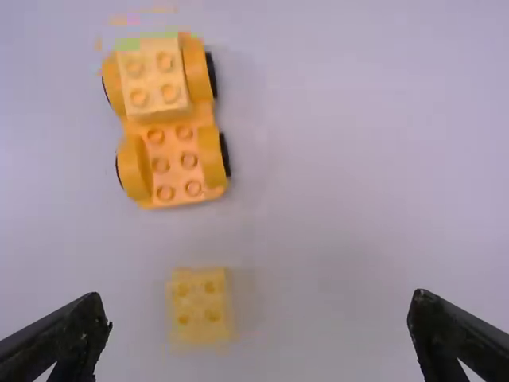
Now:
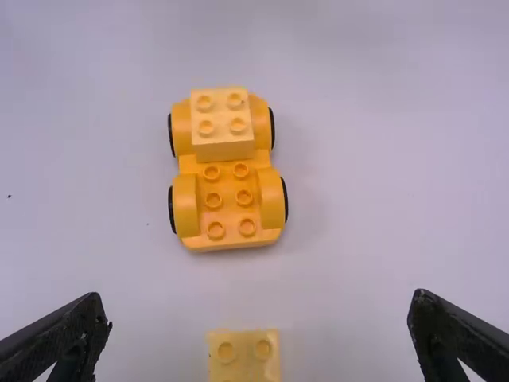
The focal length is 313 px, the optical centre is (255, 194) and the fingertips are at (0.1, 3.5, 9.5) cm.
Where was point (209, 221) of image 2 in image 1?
[157, 185]
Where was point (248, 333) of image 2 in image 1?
[198, 278]
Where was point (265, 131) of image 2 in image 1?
[202, 84]
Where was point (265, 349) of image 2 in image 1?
[212, 288]
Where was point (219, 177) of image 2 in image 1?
[161, 139]
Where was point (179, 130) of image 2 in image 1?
[115, 90]
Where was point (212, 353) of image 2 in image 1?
[171, 296]
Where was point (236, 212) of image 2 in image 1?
[181, 174]
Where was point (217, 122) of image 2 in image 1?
[148, 89]
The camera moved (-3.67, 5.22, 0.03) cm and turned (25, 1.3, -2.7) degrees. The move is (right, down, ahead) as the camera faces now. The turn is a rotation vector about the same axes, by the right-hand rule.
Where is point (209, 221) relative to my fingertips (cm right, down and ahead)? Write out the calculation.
Match in image 1: (157, 185)
Lens distortion: small
Without the rotation = (157, 185) rotated by (-25, -1.3, 2.7) degrees = (137, 324)
Parallax in y = 324 - 221 = 103 px
Pixels from centre = 324 - 194 = 130 px
Depth = (focal length * move down - pixels from centre * move ahead) / parallax = (313 * 5.22 - 130 * 0.03) / 103 = (1633.86 - 3.9) / 103 = 1629.96 / 103 = 15.8 cm
Right of the camera = (x - centre x) * depth / focal length = (209 - 255) * 15.8 / 313 = -2.3 cm
Down from the camera = (y - centre y) * depth / focal length = (221 - 194) * 15.8 / 313 = 1.4 cm
From the fingertips = (right, down, depth) - fingertips = (-2.3, 1.4, 15.8) - (0.1, 3.5, 9.5) = (-2.4, -2.1, 6.3) cm
Between the fingers? no
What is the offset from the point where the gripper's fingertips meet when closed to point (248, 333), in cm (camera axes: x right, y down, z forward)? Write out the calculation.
Match in image 1: (198, 278)
Lens distortion: small
Without the rotation = (198, 278) rotated by (-25, -1.3, 2.7) degrees = (166, 454)
Parallax in y = 454 - 333 = 121 px
Pixels from centre = 454 - 194 = 260 px
Depth = (focal length * move down - pixels from centre * move ahead) / parallax = (313 * 5.22 - 260 * 0.03) / 121 = (1633.86 - 7.8) / 121 = 1626.06 / 121 = 13.4 cm
Right of the camera = (x - centre x) * depth / focal length = (248 - 255) * 13.4 / 313 = -0.3 cm
Down from the camera = (y - centre y) * depth / focal length = (333 - 194) * 13.4 / 313 = 6.0 cm
From the fingertips = (right, down, depth) - fingertips = (-0.3, 6.0, 13.4) - (0.1, 3.5, 9.5) = (-0.4, 2.5, 3.9) cm
Between the fingers? no
